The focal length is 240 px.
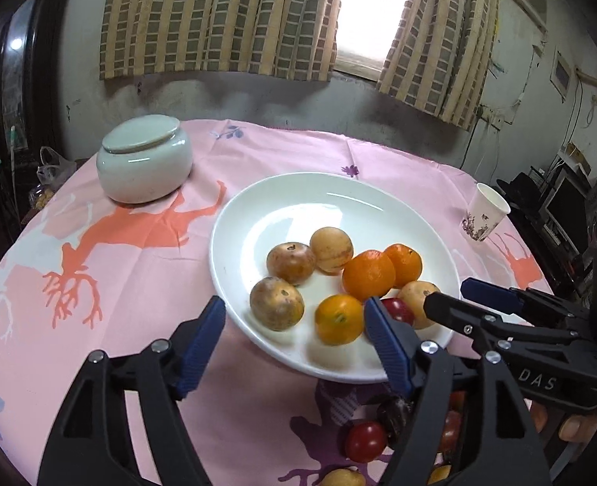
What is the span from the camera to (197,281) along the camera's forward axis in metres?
0.19

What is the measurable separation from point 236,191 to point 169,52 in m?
0.77

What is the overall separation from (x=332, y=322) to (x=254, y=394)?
2.97 inches

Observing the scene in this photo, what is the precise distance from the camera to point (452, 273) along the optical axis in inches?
8.69

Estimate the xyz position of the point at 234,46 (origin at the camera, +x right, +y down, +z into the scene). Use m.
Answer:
(-0.202, -0.625, 0.551)

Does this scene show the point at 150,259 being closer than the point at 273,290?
No

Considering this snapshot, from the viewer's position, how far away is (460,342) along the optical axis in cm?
19.4

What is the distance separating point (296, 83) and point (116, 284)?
85.8 cm

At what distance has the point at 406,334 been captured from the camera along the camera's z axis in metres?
0.08

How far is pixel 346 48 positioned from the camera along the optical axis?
65.8cm

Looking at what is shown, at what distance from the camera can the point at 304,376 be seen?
0.515ft

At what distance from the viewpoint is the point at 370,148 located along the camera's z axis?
0.46 m

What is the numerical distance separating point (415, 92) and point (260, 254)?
0.82 meters

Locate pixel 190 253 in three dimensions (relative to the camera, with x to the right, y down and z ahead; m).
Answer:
(-0.102, 0.011, 0.212)

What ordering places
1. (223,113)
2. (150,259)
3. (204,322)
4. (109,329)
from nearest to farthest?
(204,322) < (109,329) < (150,259) < (223,113)

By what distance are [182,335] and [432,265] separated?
0.26 m

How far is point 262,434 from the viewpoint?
121 mm

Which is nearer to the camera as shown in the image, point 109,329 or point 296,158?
point 109,329

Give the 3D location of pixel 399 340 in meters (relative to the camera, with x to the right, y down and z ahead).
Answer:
(0.038, 0.037, 0.080)

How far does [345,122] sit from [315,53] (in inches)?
12.97

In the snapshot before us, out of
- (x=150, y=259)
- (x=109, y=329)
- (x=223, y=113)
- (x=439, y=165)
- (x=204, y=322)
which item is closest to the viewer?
(x=204, y=322)

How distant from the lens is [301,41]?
54.7 cm

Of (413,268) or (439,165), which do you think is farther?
(439,165)
